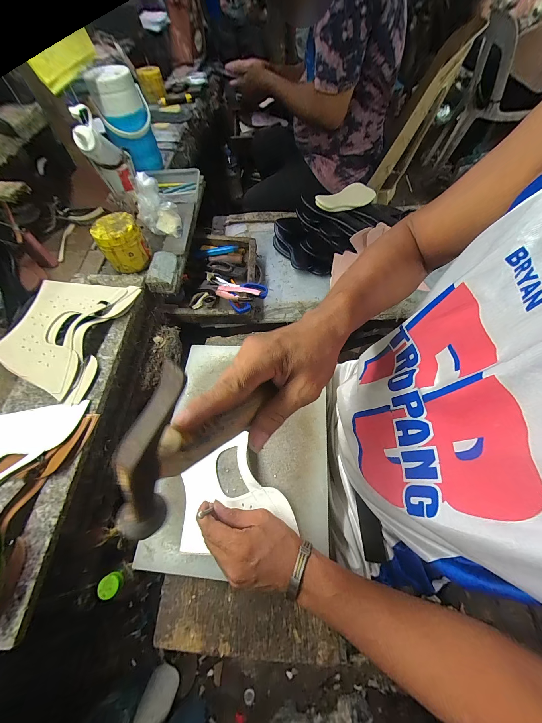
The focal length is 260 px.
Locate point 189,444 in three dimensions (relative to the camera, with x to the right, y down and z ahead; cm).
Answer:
(-5.7, 5.9, 18.3)

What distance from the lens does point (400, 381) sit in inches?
12.61

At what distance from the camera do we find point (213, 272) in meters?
0.73

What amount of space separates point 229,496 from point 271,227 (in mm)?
857

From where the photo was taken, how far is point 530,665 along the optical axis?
0.705 ft

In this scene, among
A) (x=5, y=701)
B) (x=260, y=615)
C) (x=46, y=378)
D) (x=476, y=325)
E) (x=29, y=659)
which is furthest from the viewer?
(x=29, y=659)

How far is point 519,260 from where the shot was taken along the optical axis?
7.93 inches

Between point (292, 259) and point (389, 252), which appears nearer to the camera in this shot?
point (389, 252)

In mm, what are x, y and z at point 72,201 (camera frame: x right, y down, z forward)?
(-562, -453, 737)

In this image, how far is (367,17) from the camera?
2.138 ft

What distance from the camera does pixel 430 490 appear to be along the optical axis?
0.855 feet

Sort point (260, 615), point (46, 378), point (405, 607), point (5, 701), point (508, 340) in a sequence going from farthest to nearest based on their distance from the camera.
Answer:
point (5, 701)
point (46, 378)
point (260, 615)
point (405, 607)
point (508, 340)

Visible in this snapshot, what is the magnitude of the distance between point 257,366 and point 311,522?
0.957ft

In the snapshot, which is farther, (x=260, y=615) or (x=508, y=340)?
(x=260, y=615)

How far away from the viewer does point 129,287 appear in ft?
1.71

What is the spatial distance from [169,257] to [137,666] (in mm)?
1066

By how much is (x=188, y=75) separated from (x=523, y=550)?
1.65 meters

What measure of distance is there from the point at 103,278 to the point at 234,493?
0.50m

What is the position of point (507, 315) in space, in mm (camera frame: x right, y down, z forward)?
(186, -37, 205)

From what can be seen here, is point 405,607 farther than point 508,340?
Yes

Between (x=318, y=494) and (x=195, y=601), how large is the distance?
22.7 centimetres

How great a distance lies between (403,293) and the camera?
35.9 centimetres

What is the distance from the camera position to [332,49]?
2.295ft
